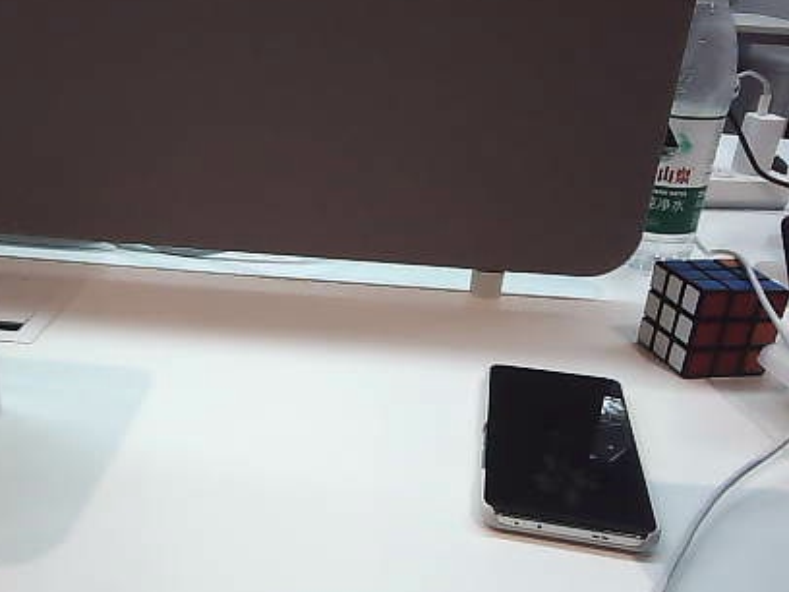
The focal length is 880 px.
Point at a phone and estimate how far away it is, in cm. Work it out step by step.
Position in the image: (565, 453)
Endpoints: (484, 448), (642, 468)
Size in pixels = √((642 − 484)² + (468 − 448)²) = 159 px
Real size ≈ 7.7 cm
Depth = focal length × real size ÷ size in pixels = 880 × 7.7 ÷ 159 = 42.6 cm
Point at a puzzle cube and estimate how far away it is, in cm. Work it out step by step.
Position in the image: (708, 312)
Endpoints: (706, 258), (706, 378)
Size in pixels = 378 − 258 = 120 px
Real size ≈ 7.8 cm
Depth = focal length × real size ÷ size in pixels = 880 × 7.8 ÷ 120 = 57.2 cm
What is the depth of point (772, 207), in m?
0.89
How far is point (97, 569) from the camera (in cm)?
37.2
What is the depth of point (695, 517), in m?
0.42
